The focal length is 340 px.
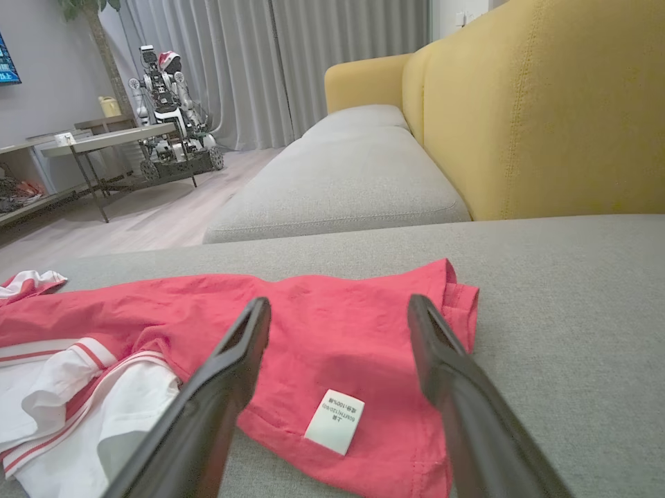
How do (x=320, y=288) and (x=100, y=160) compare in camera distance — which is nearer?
(x=320, y=288)

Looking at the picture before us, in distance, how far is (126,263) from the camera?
0.49m

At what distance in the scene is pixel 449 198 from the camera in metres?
0.68

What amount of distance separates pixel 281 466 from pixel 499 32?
68.6cm

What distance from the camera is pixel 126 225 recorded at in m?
1.98

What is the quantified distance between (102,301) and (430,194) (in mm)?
582

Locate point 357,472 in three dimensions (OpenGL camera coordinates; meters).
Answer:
(0.014, -0.120, -0.173)

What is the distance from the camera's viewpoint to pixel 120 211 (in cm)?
226.2

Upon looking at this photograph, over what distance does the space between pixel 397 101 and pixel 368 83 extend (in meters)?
0.26

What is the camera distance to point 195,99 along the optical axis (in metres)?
3.83

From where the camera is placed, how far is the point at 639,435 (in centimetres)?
17.5

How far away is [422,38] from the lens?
10.895ft

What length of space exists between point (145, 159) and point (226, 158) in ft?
2.86

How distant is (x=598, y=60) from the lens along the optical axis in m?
0.47

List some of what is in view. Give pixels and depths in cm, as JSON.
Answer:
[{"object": "white sewn-in care label", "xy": [334, 420], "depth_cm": 19.2}, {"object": "red-and-white fabric garment", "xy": [332, 326], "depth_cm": 24.3}]

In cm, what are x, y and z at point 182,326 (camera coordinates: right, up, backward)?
(-10.7, -5.6, -24.0)

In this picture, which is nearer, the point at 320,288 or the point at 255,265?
the point at 320,288

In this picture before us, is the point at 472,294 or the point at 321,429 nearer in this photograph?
the point at 321,429
